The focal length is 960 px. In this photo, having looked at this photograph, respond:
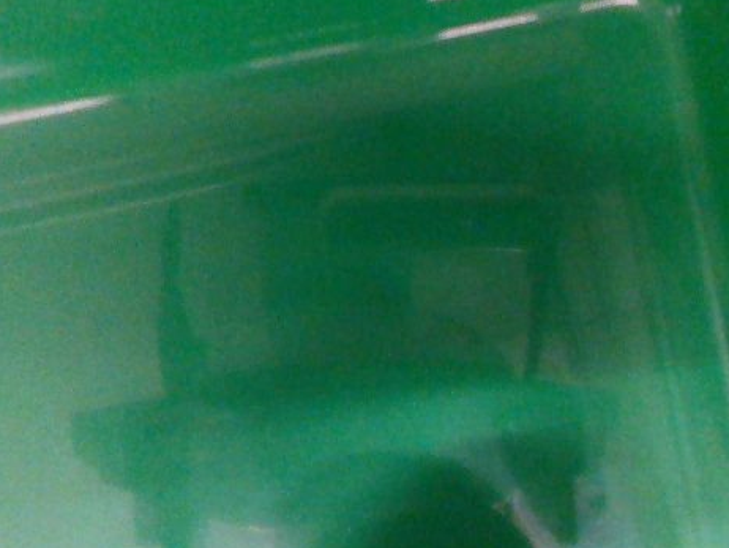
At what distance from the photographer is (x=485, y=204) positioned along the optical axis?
0.577 feet

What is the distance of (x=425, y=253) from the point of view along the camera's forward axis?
0.176m

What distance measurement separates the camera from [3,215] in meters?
0.173

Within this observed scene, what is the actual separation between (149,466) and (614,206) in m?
0.097

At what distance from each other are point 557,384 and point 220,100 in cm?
8.0

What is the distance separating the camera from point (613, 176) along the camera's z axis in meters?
0.176

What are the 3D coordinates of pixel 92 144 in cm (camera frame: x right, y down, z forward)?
(-4.8, -2.3, 17.3)

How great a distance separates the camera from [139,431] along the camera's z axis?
17.6 centimetres

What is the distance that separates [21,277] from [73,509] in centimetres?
4.3

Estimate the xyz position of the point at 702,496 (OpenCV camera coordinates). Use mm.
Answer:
(64, 42, 180)

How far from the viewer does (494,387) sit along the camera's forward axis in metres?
0.178

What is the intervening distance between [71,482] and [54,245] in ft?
0.140

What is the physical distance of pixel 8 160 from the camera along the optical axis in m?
0.173

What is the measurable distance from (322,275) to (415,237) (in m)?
0.018

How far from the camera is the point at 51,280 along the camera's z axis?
0.174 m

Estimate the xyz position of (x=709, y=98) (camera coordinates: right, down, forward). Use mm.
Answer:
(62, -31, 172)

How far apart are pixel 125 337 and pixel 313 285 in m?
0.035

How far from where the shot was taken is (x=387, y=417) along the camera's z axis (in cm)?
17.7
